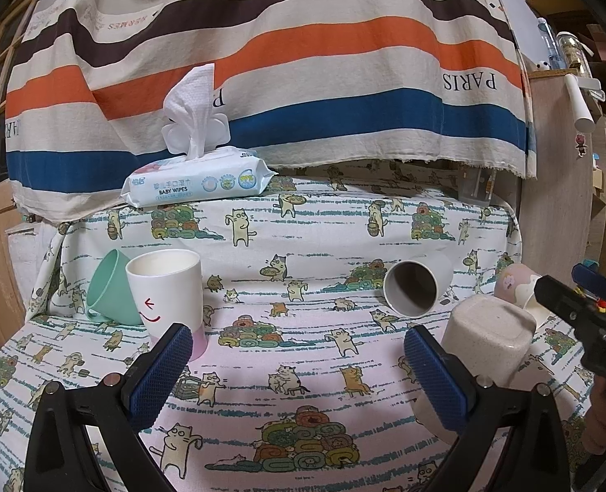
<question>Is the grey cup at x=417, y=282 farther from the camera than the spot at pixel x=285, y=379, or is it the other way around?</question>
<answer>The grey cup at x=417, y=282.</answer>
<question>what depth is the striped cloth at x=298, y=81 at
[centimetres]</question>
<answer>33.4 centimetres.</answer>
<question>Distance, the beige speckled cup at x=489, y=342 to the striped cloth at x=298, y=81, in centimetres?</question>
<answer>40.1 centimetres.</answer>
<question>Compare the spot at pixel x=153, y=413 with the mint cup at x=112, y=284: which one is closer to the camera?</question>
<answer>The spot at pixel x=153, y=413.</answer>
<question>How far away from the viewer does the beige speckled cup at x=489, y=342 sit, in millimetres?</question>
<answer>111 millimetres.</answer>
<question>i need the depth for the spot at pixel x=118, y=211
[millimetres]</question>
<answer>298 millimetres.</answer>
